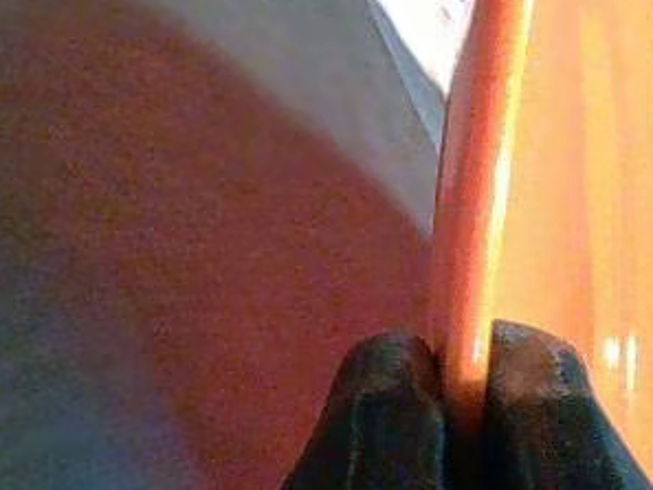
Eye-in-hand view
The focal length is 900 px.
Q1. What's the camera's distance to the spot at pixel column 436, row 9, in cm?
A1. 35.8

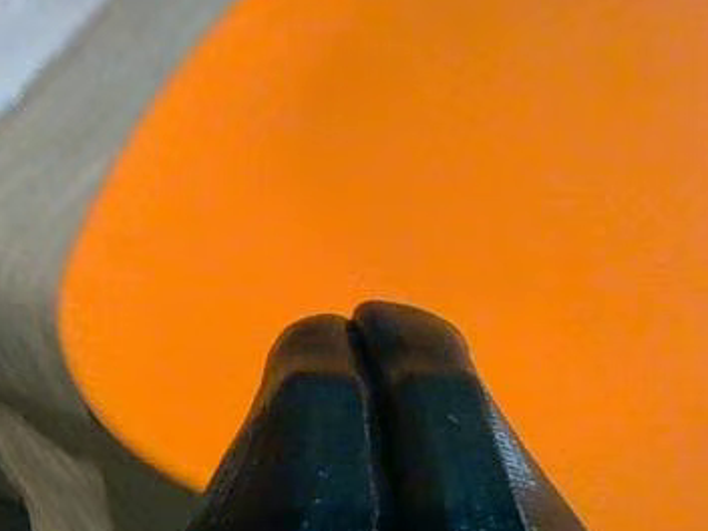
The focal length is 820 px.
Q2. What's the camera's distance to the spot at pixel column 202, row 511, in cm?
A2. 6.9

